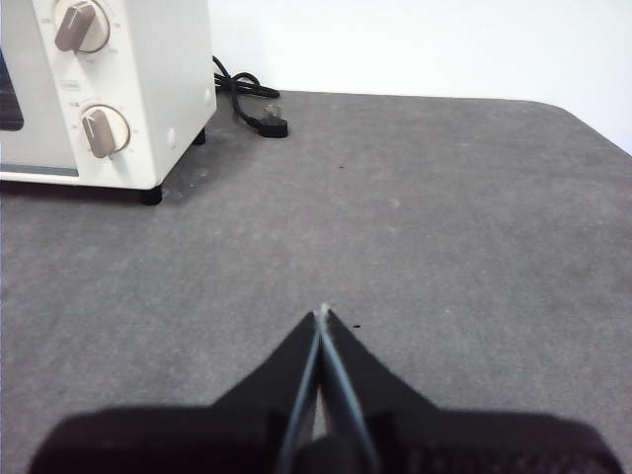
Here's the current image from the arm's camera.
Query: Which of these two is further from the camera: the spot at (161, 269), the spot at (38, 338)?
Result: The spot at (161, 269)
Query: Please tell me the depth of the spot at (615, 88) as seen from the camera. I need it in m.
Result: Around 0.711 meters
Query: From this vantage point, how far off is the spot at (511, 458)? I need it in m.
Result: Around 0.053 meters
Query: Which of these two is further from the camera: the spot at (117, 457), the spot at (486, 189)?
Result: The spot at (486, 189)
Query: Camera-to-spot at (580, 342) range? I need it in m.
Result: Around 0.292 meters
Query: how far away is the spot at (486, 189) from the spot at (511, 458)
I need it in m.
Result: Around 0.447 meters
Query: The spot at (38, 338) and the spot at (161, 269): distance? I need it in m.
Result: Around 0.088 meters
